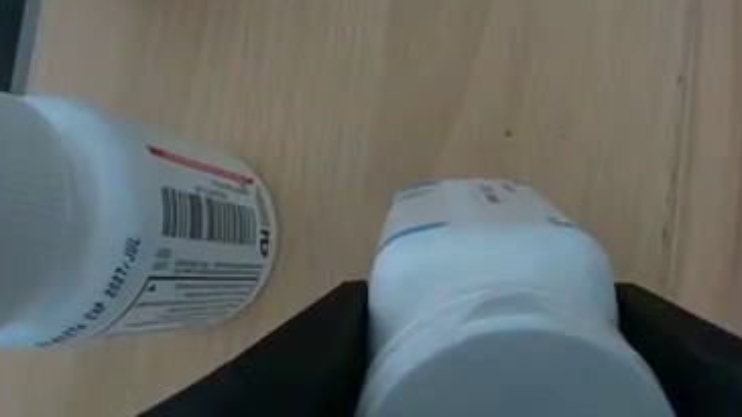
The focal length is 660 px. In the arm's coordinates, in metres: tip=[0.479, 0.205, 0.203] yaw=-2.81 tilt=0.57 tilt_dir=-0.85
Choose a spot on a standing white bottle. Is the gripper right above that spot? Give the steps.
Standing white bottle: at (9, 218)
Going straight down, the gripper lands at: (500, 318)
Offset right in the image ≈ -0.069 m
Offset up in the image ≈ 0.014 m
Image right, in the arm's axes = (cos(yaw), sin(yaw)) = (cos(-2.81), sin(-2.81)) = (-0.946, -0.326)
Image up, in the arm's axes = (-sin(yaw), cos(yaw)) = (0.326, -0.946)
Move = offset right * image right + offset up * image up = -0.069 * (-0.946, -0.326) + 0.014 * (0.326, -0.946) = (0.070, 0.009) m
Target = tip + move = (0.479, 0.205) + (0.070, 0.009) = (0.549, 0.214) m
Length of the move = sqrt(0.070^2 + 0.009^2) = 0.071 m
Lined up (within 0.02 m)? 0.071 >= 0.02, so no
